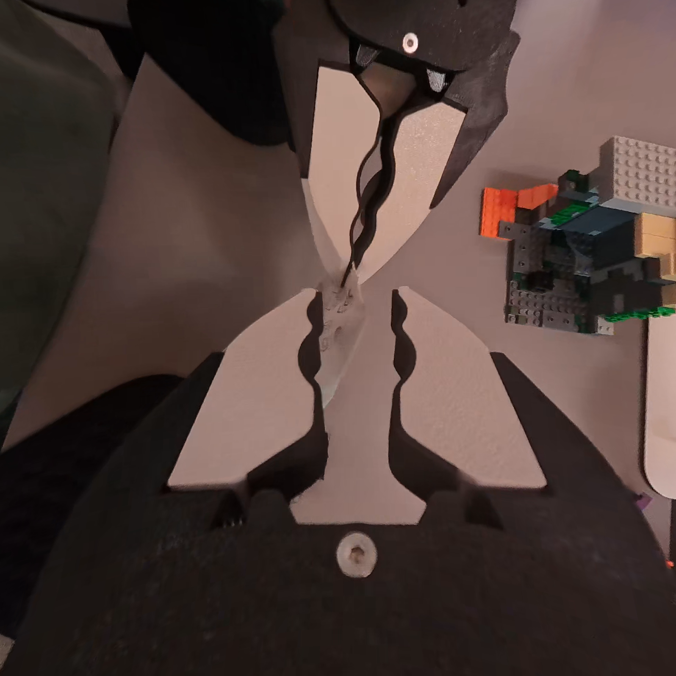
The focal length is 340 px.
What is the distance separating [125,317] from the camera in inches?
11.15

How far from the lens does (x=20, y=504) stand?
9.95 inches

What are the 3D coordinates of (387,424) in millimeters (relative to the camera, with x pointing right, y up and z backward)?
(44, -72, -296)

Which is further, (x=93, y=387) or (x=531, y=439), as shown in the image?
(x=93, y=387)

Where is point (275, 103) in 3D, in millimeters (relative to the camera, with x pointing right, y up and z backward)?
(-53, 204, -283)

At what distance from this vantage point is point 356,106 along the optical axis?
0.129 metres

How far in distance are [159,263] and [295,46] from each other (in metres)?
0.218

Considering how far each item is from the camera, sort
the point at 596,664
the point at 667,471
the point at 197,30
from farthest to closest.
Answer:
the point at 667,471
the point at 197,30
the point at 596,664

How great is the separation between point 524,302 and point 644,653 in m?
0.309

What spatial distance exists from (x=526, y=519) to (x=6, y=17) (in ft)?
1.207

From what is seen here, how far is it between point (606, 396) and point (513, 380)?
0.316 metres

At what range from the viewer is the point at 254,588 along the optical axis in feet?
0.162

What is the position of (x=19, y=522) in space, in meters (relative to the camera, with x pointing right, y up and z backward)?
(-0.212, -0.122, -0.252)

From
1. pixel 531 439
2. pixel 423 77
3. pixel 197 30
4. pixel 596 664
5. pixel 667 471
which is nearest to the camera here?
pixel 596 664

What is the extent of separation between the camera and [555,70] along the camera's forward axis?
32.8cm

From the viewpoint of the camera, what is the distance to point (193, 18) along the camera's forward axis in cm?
27.9

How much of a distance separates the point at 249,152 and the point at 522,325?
11.55 inches

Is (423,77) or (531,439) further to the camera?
(423,77)

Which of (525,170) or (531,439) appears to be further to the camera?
(525,170)

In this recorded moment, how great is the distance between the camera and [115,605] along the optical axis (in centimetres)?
4.9

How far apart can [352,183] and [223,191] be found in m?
0.194

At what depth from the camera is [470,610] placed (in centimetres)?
4.6

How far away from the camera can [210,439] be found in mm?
74
